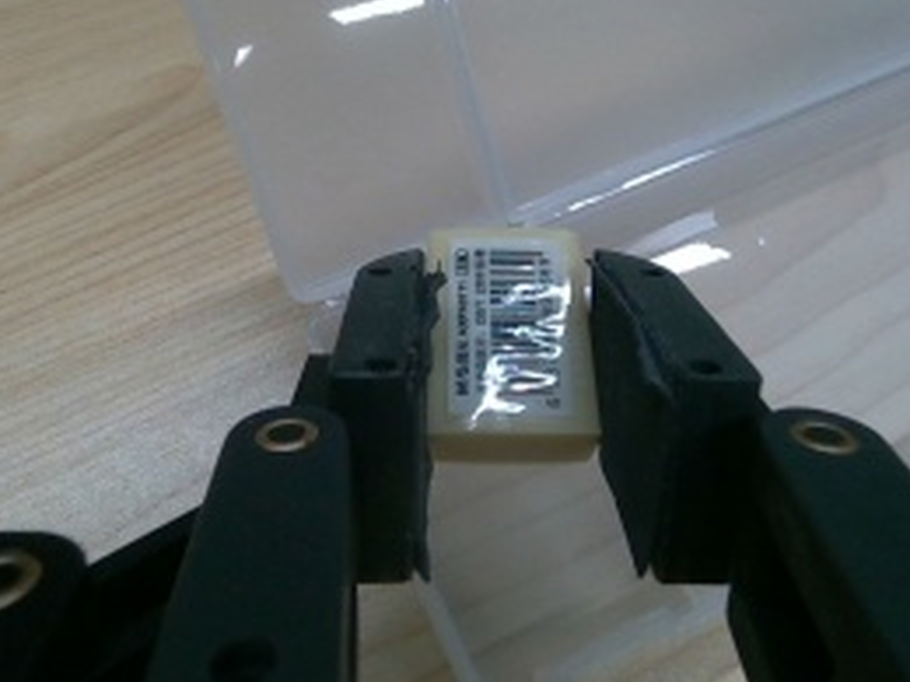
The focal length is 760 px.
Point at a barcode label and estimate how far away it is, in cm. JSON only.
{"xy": [509, 278], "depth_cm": 10.9}
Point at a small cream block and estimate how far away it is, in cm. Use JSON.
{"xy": [512, 407], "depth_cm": 9.4}
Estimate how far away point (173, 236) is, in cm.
16.3
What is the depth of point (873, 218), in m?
0.171
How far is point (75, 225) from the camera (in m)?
0.164
